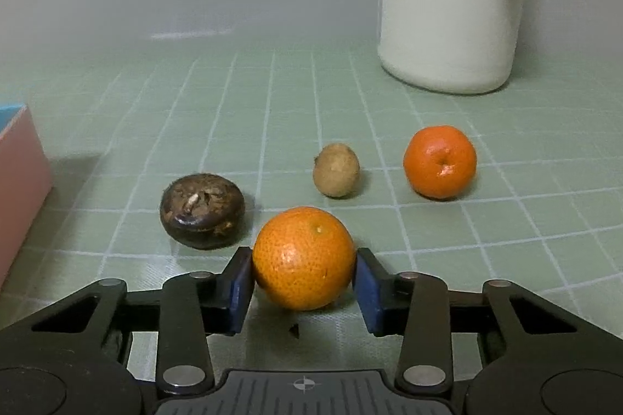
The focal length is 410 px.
**To move the small orange fruit @ column 440, row 154 onto the spot of the large orange @ column 303, row 251 by the shortest path, which way does it go in the image, left or right?**
left

**Which is nearer the left edge of the frame, the large orange @ column 303, row 251 or the dark brown fruit @ column 202, row 206?**
the dark brown fruit

**If a reach ended at the small orange fruit @ column 440, row 154 instead of the dark brown fruit @ column 202, row 206, which way must the arm go to fix it, left or right?**
left

